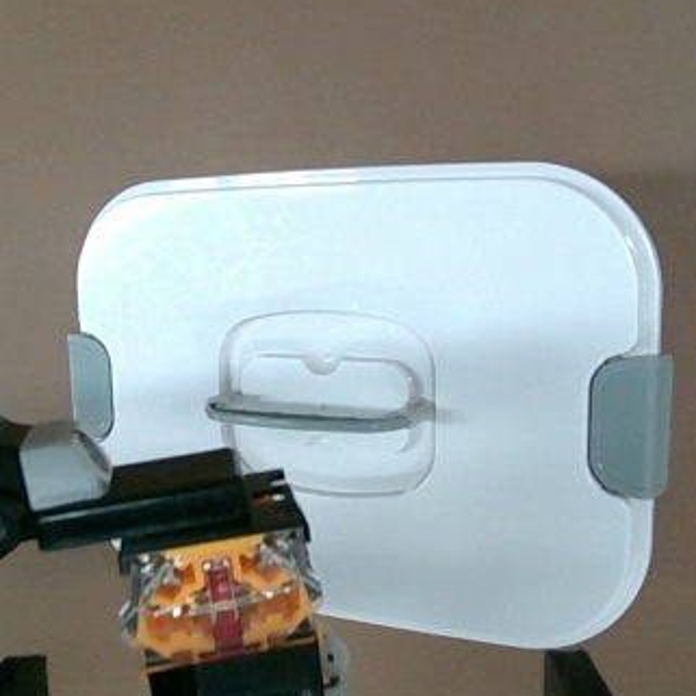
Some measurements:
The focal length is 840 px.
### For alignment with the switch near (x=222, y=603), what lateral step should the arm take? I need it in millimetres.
left 27 mm

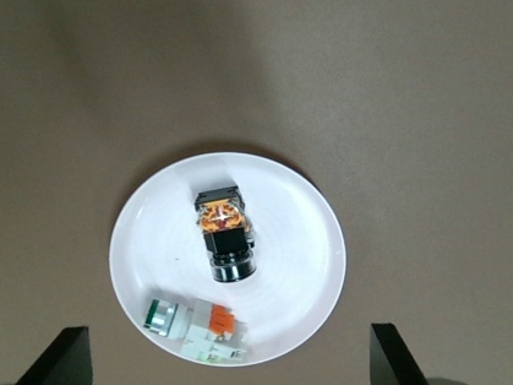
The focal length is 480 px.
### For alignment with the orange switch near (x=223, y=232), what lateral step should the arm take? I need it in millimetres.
left 15 mm

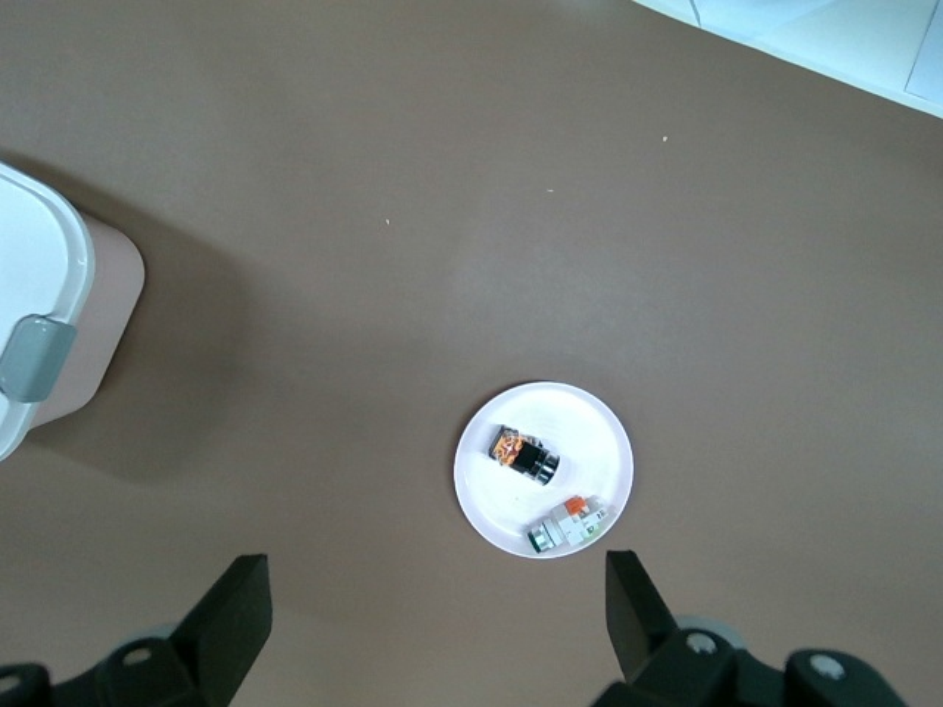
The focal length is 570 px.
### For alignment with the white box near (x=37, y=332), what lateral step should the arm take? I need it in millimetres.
left 310 mm

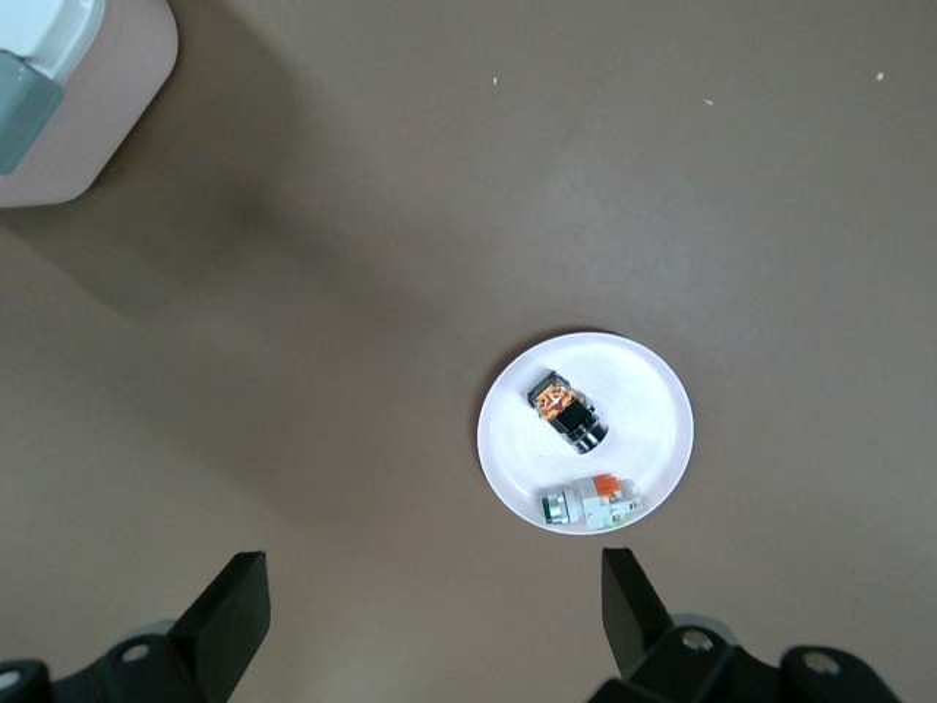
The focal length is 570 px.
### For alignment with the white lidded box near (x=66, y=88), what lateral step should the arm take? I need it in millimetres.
left 222 mm

